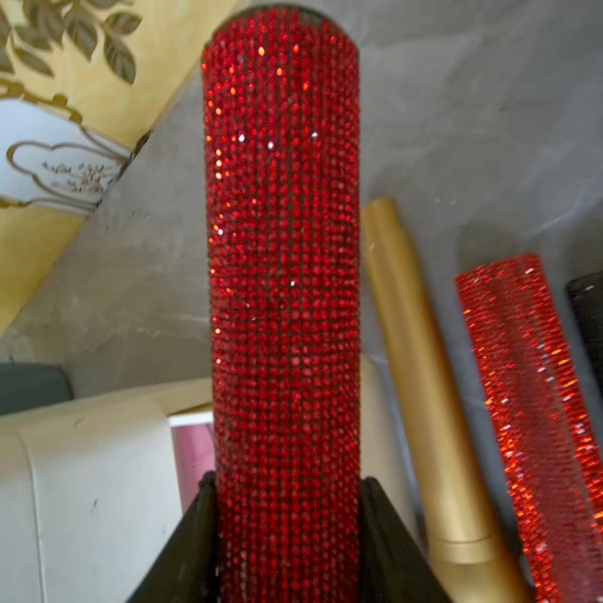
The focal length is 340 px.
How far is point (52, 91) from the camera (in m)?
0.317
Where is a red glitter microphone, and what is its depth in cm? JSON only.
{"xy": [282, 235], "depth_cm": 6.6}
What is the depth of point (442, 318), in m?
0.205
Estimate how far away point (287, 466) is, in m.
0.064
